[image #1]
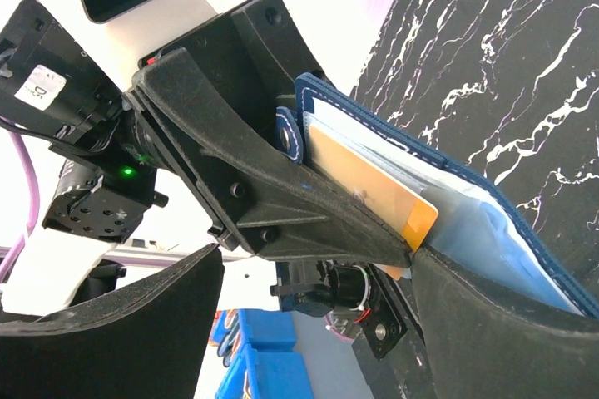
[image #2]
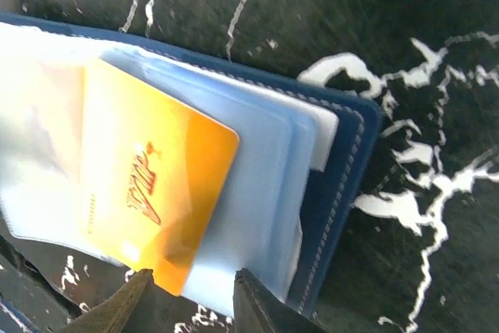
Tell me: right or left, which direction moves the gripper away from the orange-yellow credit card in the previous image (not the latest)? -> Left
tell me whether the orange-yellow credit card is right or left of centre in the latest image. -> Left
